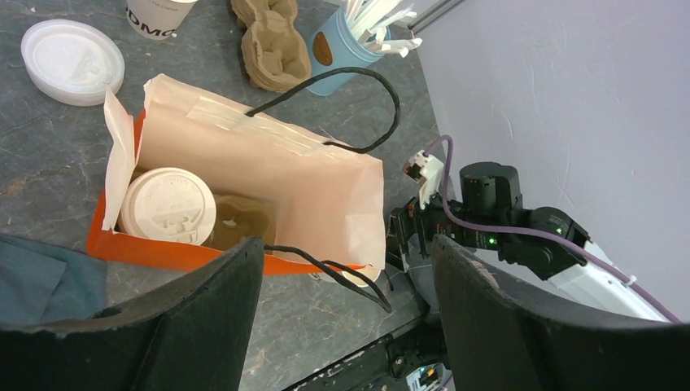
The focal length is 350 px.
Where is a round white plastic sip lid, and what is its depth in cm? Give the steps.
Location: (70, 53)
Edges: (72, 21), (72, 104)
Size in the image = 104 - 21 = 83 px
Actual size ≈ 9.4 cm
Depth = focal length × actual size / size in the image = 350 × 9.4 / 83 = 39.6 cm
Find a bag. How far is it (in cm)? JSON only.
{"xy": [259, 159], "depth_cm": 37.4}
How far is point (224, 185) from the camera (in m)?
0.452
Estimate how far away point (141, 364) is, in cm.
6.2
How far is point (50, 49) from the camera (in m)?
0.385
